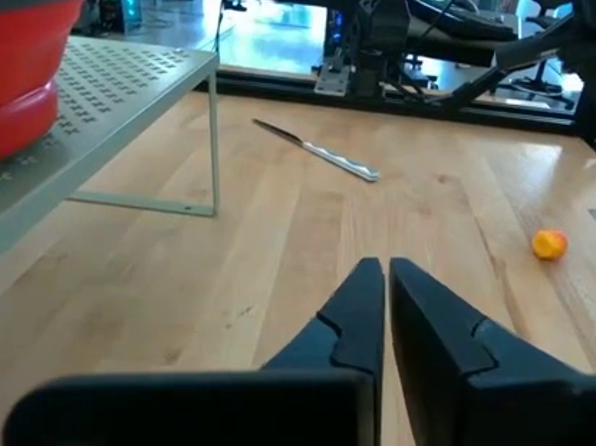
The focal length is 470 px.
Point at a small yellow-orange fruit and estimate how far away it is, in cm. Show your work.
Location: (550, 240)
Edge pixels: (532, 244), (567, 244)
Apparent size = 567 - 532 = 35 px
Actual size ≈ 3.2 cm
Distance from the camera = focal length × actual size / apparent size = 470 × 3.2 / 35 = 43.0 cm
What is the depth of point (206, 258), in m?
0.395
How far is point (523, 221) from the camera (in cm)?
50.4
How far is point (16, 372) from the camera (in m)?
0.281
